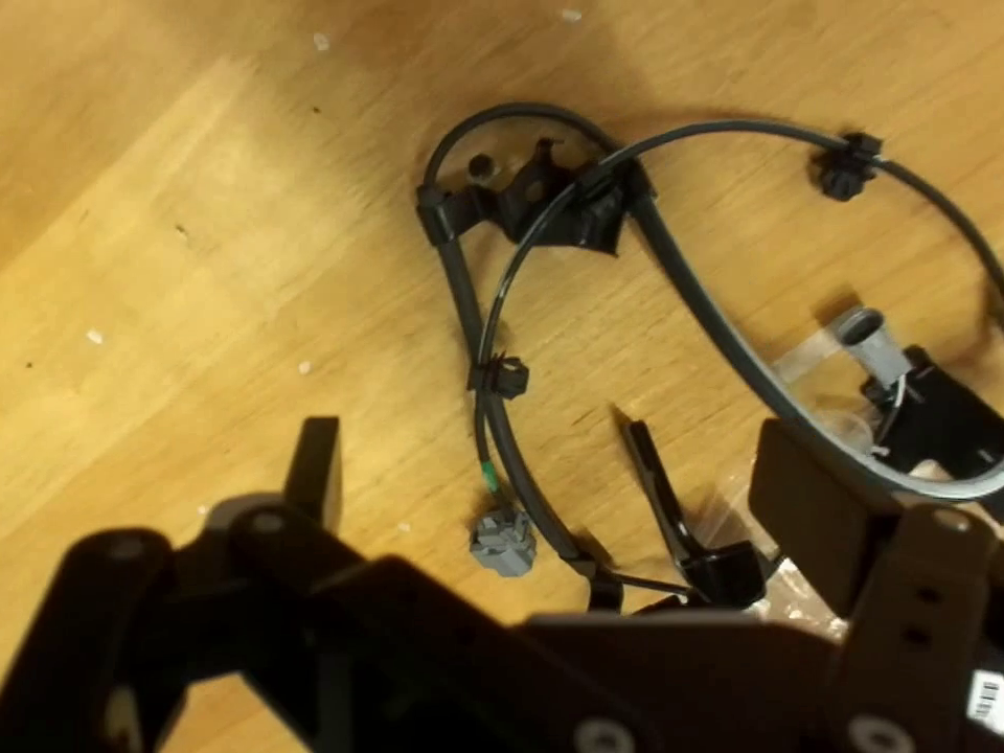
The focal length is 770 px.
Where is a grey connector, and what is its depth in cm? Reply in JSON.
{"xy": [504, 537], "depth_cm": 33.4}
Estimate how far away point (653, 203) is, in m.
0.272
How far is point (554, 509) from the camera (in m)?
0.335
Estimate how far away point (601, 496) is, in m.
0.332
